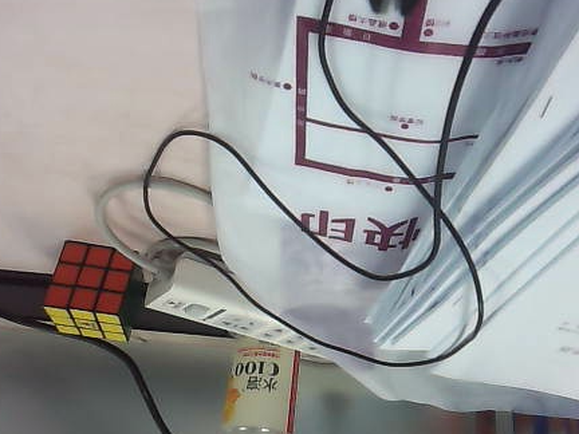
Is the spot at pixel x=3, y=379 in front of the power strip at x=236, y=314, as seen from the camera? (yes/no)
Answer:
No.
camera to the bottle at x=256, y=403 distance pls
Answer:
I'd say 53.2 centimeters.
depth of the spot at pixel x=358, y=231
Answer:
Estimated at 37.6 centimeters.
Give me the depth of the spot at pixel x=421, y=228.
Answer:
Depth: 36.1 centimeters.
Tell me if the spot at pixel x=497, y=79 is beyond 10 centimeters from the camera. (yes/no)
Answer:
Yes.
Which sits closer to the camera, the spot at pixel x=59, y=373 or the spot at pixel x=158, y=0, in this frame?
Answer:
The spot at pixel x=158, y=0, by the look of it.
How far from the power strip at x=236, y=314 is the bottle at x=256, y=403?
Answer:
roughly 10.1 centimeters
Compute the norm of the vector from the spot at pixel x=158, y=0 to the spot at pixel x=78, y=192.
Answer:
That's roughly 19.2 centimeters.
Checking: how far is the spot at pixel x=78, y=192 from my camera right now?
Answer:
About 44.4 centimeters.
